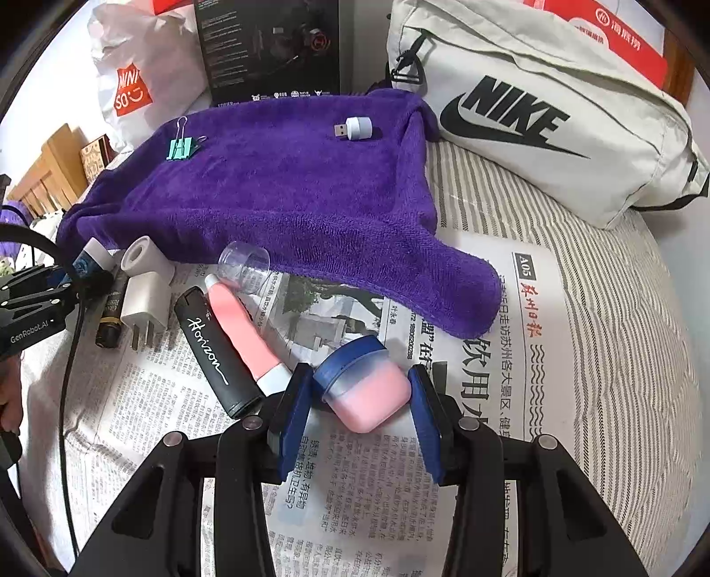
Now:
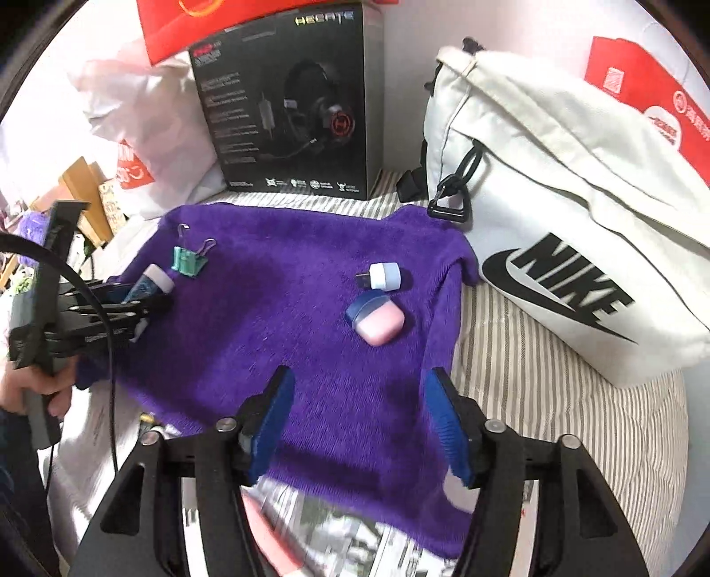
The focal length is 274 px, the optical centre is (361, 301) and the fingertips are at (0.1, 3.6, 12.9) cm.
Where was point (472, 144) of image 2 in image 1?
[420, 33]
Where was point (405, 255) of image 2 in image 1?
[375, 117]
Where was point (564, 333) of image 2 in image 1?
[521, 167]
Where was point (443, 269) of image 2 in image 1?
[406, 115]
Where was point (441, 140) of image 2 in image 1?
[398, 36]
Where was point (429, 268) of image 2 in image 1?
[395, 120]
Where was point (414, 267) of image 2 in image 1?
[383, 123]
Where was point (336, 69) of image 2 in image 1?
[316, 4]
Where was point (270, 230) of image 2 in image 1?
[259, 117]
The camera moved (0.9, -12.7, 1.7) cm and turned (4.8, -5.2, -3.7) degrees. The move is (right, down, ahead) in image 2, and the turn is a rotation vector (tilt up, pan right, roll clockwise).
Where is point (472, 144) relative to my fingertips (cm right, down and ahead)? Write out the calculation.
In image 1: (420, 33)
Lens distortion: too large to triangulate
Depth ≈ 15.9 cm
Right of the camera ≈ 7.8 cm
Down from the camera ≈ -11.1 cm
From the fingertips = (right, down, depth) − fingertips = (7.8, -11.1, 15.9) − (0.1, 3.6, 12.9) = (7.7, -14.7, 3.0) cm
Would closing now pinch that exact spot? no
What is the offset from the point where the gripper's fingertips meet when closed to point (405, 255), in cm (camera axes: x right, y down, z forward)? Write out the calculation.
In image 1: (375, 117)
Lens distortion: too large to triangulate
Depth ≈ 22.9 cm
Right of the camera = (x − centre x) × depth / focal length = (405 − 361) × 22.9 / 274 = 3.7 cm
Down from the camera = (y − centre y) × depth / focal length = (255 − 301) × 22.9 / 274 = -3.8 cm
From the fingertips = (right, down, depth) − fingertips = (3.7, -3.8, 22.9) − (0.1, 3.6, 12.9) = (3.6, -7.4, 10.0) cm
Would closing now pinch that exact spot? no
